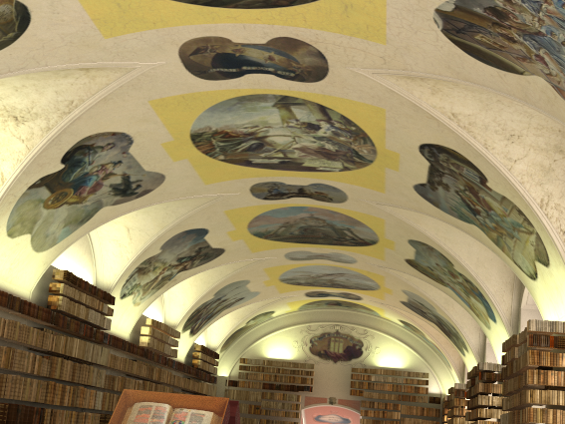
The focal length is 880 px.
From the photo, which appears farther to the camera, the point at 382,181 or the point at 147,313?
the point at 147,313

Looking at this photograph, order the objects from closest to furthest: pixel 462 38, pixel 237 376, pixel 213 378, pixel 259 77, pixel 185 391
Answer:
pixel 462 38 → pixel 259 77 → pixel 185 391 → pixel 213 378 → pixel 237 376

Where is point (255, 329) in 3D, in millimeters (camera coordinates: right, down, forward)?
(-1257, 5468, 41024)

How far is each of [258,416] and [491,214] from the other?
25096 millimetres

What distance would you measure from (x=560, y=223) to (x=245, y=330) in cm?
2703

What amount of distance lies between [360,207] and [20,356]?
29.9 ft

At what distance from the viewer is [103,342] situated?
22905 mm

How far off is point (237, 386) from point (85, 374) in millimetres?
18582

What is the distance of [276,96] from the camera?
15881mm

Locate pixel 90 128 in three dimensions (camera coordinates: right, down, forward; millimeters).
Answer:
(-3526, -1534, 16109)

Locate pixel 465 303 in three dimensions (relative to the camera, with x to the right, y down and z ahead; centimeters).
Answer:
(536, 269, 2601)

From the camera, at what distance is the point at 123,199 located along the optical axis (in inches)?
783

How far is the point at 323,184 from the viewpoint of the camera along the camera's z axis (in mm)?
21029

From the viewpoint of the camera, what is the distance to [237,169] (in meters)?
20.1

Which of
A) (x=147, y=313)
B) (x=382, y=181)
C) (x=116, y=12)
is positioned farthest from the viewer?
(x=147, y=313)

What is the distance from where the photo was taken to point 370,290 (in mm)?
34386

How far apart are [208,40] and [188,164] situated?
5.87 metres

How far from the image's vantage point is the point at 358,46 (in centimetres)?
1318

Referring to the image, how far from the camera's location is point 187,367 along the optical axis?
32.8 m

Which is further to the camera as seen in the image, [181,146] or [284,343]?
[284,343]

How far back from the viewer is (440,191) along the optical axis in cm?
1816

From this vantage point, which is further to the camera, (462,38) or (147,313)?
(147,313)

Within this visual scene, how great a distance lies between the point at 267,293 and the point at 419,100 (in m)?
22.0
